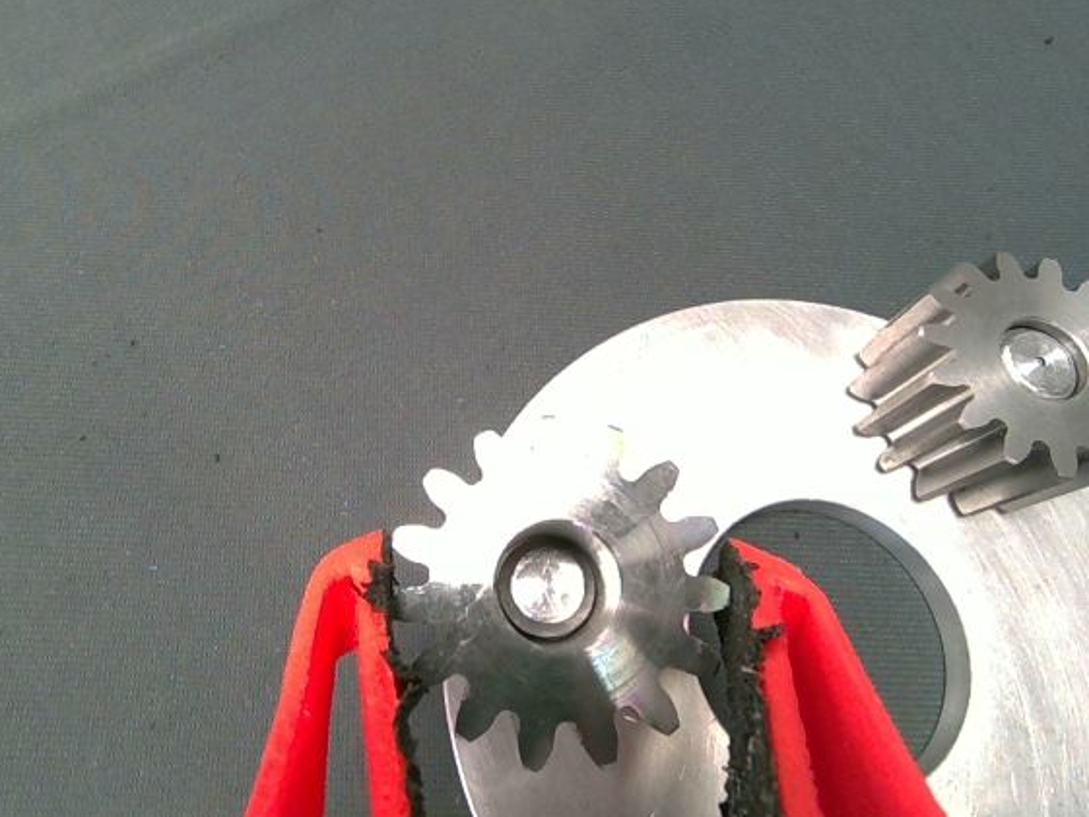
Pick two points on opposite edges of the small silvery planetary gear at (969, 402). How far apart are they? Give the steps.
Actual span ~ 4.4 cm
Edge pixels: (969, 264), (969, 513)
Apparent span = 513 - 264 = 249 px
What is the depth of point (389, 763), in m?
0.071
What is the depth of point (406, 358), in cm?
15.6
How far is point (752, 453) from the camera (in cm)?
14.1
